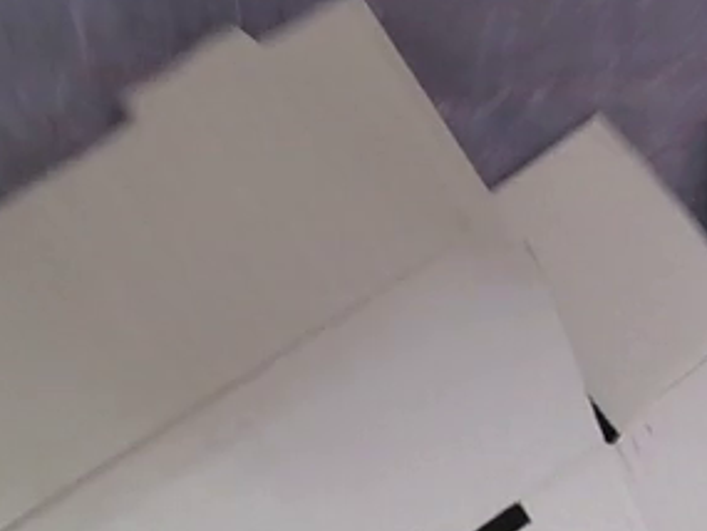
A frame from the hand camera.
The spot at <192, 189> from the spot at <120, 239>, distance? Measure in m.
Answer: 0.013 metres
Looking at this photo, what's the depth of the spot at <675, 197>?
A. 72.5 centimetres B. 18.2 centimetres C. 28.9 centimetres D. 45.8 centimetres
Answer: B.
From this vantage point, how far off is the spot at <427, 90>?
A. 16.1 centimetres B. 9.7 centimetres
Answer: A.
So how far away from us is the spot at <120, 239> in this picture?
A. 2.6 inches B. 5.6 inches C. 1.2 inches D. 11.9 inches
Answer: B.
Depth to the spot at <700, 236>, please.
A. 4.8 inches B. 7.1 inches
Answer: B.
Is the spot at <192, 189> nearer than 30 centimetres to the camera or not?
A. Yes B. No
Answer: A.
